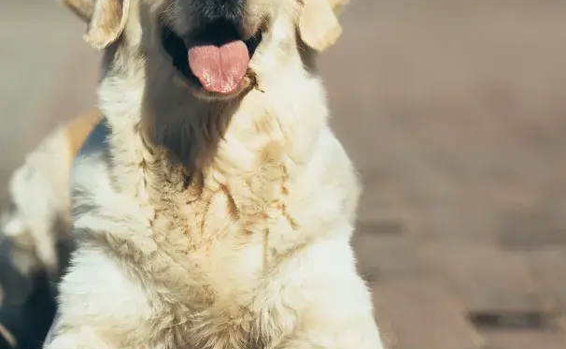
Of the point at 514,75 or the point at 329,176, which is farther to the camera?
the point at 514,75

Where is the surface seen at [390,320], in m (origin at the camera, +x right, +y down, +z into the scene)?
(0.38, 0.51, 5.45)

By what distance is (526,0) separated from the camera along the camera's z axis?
14.9 m

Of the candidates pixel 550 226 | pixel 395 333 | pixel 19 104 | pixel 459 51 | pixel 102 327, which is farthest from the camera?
pixel 459 51

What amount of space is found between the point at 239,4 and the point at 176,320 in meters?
0.89

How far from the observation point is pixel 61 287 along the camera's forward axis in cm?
436

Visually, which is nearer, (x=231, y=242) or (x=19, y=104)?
(x=231, y=242)

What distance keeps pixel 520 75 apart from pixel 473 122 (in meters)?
1.71

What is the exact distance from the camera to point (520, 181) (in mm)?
7888

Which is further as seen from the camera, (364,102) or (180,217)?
(364,102)

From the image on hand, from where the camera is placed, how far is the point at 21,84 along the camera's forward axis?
10800 mm

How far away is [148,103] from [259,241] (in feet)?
1.67

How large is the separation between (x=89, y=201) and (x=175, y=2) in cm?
61

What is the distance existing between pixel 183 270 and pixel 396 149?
4518mm

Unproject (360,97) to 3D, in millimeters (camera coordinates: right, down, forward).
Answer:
(506, -504, 10237)

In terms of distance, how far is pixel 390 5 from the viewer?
14.8 m

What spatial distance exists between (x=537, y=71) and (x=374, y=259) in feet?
16.8

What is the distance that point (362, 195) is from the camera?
7498 mm

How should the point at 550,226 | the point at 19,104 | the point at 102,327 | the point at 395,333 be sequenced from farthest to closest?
the point at 19,104
the point at 550,226
the point at 395,333
the point at 102,327

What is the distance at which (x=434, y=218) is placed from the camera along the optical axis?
7.11 meters

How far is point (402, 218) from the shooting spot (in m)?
7.09

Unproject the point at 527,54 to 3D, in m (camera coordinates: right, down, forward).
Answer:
(1.86, -0.91, 11.90)

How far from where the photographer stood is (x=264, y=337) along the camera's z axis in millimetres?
4286
